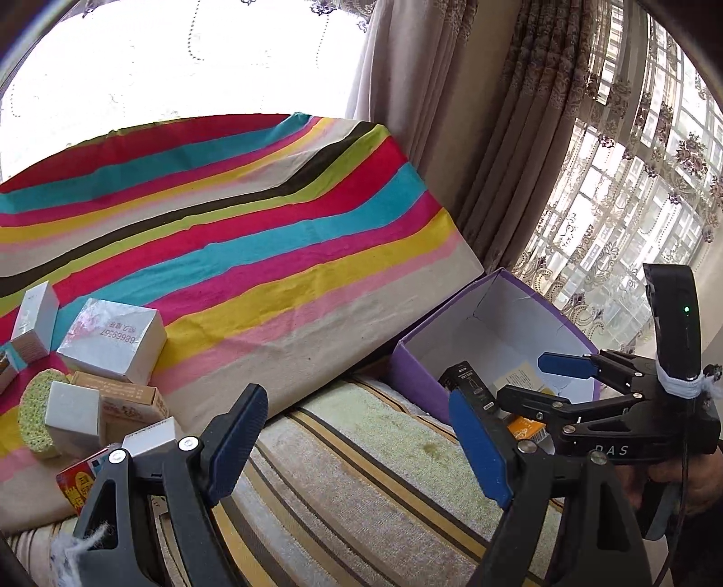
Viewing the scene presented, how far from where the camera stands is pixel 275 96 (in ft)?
1.725

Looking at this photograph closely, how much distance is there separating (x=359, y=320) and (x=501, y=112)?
3.227 feet

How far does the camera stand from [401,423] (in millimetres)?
177

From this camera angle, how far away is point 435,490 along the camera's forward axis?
0.401ft

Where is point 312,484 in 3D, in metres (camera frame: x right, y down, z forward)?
(-0.023, 0.092, 0.127)

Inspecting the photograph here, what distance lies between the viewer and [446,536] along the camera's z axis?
9.9 cm

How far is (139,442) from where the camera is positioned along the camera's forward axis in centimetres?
10.6

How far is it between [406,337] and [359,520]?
175 millimetres

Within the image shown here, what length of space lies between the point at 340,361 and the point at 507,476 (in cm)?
17.9

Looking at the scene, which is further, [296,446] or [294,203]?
[294,203]

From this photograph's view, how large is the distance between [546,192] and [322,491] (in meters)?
1.051

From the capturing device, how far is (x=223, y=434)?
0.076 metres

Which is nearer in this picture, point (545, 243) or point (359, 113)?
point (359, 113)

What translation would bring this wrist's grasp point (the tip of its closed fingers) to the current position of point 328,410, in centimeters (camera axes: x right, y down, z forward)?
(-2.0, 3.5, 5.9)

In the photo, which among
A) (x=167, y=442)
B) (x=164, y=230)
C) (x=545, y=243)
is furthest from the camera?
(x=545, y=243)

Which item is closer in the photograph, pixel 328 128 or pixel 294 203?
pixel 294 203

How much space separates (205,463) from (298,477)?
0.083m

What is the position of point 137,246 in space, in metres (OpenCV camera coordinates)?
(-0.292, -0.088, 0.279)

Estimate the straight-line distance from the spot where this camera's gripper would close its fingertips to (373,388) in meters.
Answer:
0.106

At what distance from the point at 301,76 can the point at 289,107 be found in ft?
0.313

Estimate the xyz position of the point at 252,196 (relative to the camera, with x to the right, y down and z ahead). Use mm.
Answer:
(-186, -206, 441)

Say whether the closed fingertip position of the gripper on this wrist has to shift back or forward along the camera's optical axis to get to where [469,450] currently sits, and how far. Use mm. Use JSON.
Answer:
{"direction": "back", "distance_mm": 45}

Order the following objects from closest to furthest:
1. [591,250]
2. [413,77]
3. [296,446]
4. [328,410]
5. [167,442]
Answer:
[167,442] → [296,446] → [328,410] → [413,77] → [591,250]

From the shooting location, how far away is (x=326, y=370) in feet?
0.724

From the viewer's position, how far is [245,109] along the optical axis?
1.658ft

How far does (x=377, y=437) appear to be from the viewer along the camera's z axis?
16.0 centimetres

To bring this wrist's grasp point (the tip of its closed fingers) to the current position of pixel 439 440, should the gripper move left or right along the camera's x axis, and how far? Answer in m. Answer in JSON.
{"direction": "right", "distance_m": 0.054}
